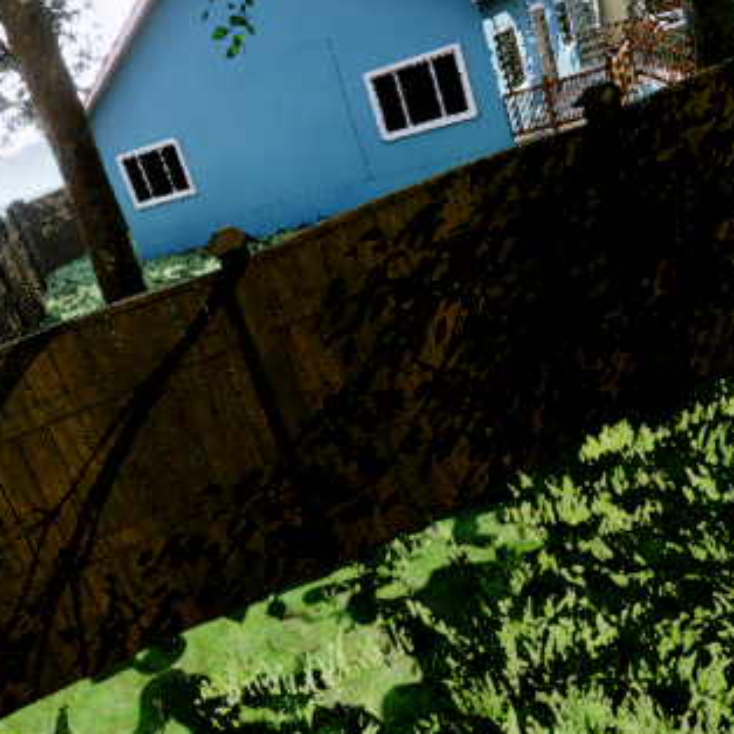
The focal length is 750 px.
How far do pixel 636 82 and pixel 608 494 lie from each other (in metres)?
13.5

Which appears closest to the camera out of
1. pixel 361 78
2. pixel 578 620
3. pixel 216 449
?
pixel 578 620

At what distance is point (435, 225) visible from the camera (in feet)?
17.1

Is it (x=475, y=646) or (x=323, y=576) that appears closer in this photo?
(x=475, y=646)

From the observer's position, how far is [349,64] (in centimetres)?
1462

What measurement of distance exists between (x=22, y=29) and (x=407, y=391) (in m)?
5.06

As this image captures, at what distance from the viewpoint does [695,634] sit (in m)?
4.18

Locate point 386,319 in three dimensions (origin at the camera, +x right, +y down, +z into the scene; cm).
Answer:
(11, -36, 529)

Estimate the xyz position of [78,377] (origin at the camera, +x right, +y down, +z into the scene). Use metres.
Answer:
(-1.86, 0.06, 4.62)

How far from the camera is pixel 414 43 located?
14.0 meters

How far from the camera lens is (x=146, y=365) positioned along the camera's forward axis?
15.6 feet

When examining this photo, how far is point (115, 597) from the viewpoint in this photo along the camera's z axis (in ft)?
16.9

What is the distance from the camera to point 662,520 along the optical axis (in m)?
5.23

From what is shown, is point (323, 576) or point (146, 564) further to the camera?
point (323, 576)

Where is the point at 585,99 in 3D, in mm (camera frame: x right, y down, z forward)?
(1536, -1939, 5404)

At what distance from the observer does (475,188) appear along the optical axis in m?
5.25

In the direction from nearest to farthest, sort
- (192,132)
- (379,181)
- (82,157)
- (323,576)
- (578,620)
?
(578,620), (323,576), (82,157), (379,181), (192,132)

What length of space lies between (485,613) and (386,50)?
12.1 meters

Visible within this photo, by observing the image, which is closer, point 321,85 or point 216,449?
point 216,449

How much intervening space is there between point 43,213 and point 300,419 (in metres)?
20.2

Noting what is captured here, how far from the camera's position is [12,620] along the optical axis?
4920 mm

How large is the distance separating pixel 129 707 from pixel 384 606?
1.77 metres

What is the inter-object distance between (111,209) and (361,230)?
147 inches
